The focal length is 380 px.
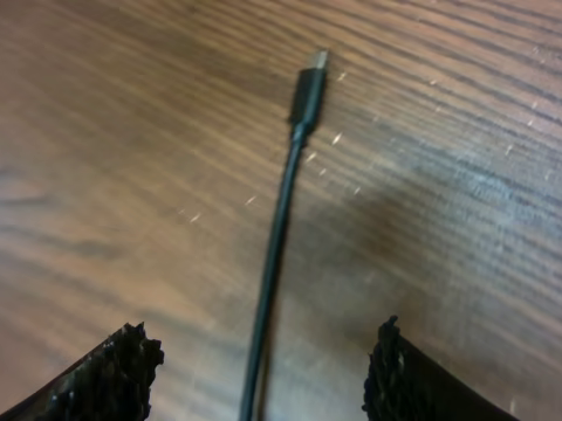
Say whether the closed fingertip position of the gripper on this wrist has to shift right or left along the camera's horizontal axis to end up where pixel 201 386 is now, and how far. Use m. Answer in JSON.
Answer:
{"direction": "left", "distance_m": 0.026}

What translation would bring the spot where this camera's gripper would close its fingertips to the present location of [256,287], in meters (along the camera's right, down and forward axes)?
(-0.005, -0.006, 0.045)

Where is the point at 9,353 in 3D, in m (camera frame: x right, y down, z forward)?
(-0.128, 0.068, 0.172)

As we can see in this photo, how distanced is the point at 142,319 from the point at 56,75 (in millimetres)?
123

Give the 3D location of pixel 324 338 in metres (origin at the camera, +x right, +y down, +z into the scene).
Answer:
(0.015, 0.044, 0.131)

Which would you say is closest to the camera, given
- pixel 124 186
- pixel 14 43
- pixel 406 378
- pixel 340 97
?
pixel 406 378

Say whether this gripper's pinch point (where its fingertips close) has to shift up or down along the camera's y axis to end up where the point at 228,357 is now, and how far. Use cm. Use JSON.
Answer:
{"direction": "down", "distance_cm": 2.0}

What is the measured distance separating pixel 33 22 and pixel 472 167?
21.1cm

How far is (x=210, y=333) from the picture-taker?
144mm

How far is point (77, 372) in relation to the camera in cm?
6.7

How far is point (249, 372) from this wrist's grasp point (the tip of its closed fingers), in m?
0.050

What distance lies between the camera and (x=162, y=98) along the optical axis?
0.518 ft

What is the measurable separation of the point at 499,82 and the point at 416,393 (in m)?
0.100

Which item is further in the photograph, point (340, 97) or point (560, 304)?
point (340, 97)

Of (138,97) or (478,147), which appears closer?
(478,147)

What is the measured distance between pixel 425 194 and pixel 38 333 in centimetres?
17.5

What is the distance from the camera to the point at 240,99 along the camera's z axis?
0.147 metres

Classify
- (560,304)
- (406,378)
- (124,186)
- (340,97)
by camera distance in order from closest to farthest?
(406,378) → (560,304) → (340,97) → (124,186)

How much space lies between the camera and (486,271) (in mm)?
119

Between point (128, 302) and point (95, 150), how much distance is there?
69 millimetres

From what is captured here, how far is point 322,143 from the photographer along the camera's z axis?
5.38 inches

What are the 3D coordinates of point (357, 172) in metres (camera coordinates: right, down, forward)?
(0.026, -0.013, 0.132)

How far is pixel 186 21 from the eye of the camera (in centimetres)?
15.7

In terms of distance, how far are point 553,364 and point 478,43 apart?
10.0 cm

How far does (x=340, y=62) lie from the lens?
0.137m

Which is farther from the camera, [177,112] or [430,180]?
[177,112]

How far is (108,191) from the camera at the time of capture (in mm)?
163
